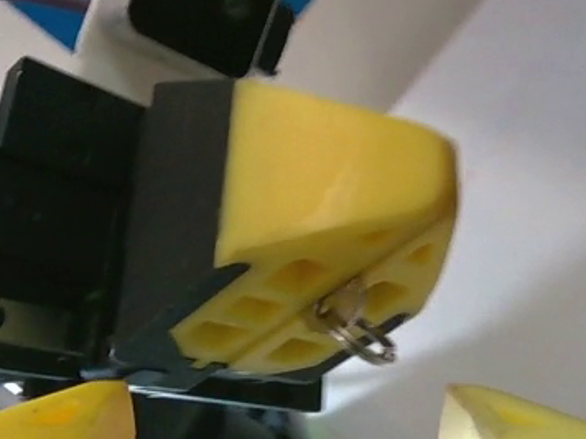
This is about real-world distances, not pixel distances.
Q1. Judging from the image, how far is the point at (208, 301) from the point at (562, 201)? Round it.
A1. The distance is about 14in.

Q2. How far away does the key at (359, 332) sit from the point where this was shot? Round it.
A2. I'd estimate 5in.

Q3. The point at (208, 301) and the point at (303, 83): which is further from the camera?
A3. The point at (303, 83) sits farther back.

Q4. Is the point at (155, 357) less than 8.5in from the camera?
A4. Yes.

Q5. Find the distance between the key at (359, 332) and the point at (558, 329). Round it.
A5. About 10in apart.

Q6. Tell me how far into the scene the point at (117, 434) sits, measured from the camera. Round it.
A6. 3in from the camera.

Q7. Is the point at (562, 201) farther from the camera than the point at (188, 112)?
A7. Yes.

